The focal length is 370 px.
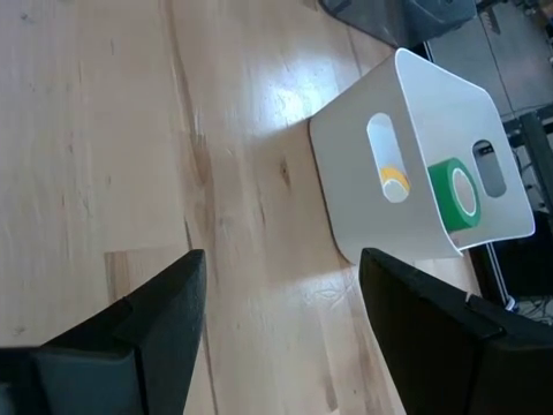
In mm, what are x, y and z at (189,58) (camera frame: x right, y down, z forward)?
(-54, -93, 231)

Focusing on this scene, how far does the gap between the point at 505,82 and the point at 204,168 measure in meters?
4.054

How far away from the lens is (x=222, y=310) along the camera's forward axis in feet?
0.653

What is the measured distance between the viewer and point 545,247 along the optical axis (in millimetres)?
2331

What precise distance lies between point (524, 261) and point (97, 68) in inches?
108.82

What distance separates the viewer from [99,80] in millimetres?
185

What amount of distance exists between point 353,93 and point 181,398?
0.226 m

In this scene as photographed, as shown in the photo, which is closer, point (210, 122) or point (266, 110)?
point (210, 122)

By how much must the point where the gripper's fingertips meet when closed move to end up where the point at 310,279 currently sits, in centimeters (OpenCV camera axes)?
(1.8, 2.9, 14.2)

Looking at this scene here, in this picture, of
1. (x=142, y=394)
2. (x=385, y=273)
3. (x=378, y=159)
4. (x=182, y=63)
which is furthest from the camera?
(x=378, y=159)

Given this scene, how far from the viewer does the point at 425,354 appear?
0.076m

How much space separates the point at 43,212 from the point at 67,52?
0.271ft

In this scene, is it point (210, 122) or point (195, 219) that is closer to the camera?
point (195, 219)

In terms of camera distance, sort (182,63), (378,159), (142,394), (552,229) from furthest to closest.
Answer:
(552,229) → (378,159) → (182,63) → (142,394)

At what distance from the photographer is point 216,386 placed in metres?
0.185

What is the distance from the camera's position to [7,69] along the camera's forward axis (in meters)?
0.157

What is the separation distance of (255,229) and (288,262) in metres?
0.032

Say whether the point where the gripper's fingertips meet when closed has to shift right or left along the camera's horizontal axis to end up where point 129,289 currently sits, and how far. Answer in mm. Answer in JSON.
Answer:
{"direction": "left", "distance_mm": 72}

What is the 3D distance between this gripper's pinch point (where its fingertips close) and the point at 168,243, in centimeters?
9.8

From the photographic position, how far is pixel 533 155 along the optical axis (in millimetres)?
2599

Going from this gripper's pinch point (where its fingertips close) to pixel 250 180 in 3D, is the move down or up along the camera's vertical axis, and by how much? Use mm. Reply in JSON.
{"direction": "up", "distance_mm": 36}

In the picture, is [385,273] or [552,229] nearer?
[385,273]

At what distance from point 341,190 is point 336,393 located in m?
0.133

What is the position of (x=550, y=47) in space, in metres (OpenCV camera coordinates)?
(3.313, -1.936, 4.686)

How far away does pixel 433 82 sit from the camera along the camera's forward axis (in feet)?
1.005

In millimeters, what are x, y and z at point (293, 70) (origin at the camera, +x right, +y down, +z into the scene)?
(13, -110, 302)

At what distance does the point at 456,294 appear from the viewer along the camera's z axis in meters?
0.077
